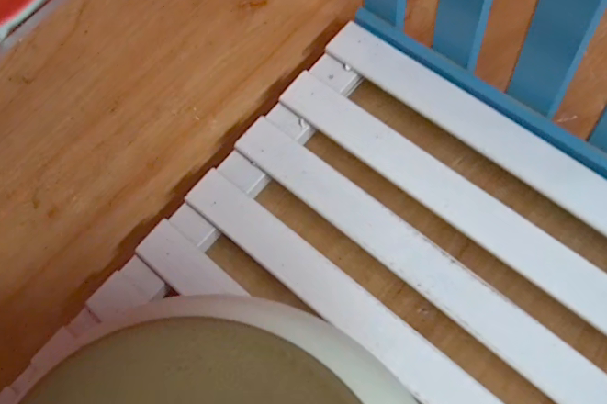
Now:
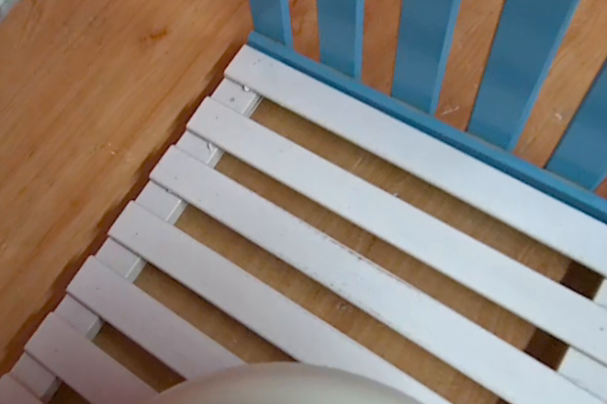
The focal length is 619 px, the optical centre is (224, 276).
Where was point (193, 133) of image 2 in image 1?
[285, 107]
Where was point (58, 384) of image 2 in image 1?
hidden
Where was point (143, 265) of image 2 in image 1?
[217, 236]
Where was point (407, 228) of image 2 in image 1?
[508, 236]
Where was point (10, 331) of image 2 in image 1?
[72, 285]
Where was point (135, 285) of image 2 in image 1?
[207, 255]
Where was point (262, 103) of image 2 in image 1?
[362, 84]
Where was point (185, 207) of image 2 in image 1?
[268, 182]
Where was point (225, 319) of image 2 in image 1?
[296, 306]
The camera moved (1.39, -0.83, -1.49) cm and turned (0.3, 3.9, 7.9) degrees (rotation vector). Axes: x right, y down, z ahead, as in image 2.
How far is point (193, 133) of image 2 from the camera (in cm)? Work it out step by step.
In image 1: (285, 107)
Lens distortion: small, but non-square pixels can throw off triangulation
Depth ≈ 30.1 cm
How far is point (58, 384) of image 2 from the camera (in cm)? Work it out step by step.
In image 1: hidden, so can't triangulate
Depth ≈ 27.3 cm
